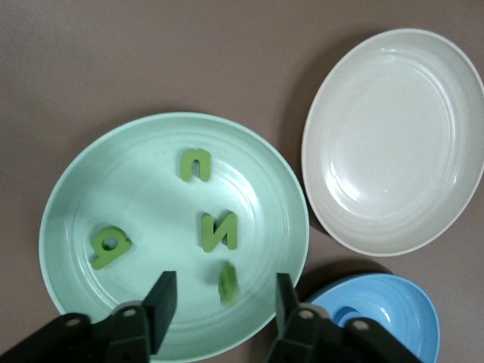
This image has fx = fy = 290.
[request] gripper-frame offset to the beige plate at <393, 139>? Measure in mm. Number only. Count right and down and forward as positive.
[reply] 153, -95, 123
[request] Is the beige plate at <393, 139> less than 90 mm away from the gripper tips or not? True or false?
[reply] False.
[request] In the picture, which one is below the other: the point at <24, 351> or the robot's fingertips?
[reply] The point at <24, 351>.
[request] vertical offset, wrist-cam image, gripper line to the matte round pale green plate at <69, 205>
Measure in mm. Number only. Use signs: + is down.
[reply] -44
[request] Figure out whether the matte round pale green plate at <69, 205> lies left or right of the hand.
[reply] left
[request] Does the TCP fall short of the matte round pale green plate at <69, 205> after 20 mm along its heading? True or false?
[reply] True.
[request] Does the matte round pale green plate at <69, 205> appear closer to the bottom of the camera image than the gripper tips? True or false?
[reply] False.
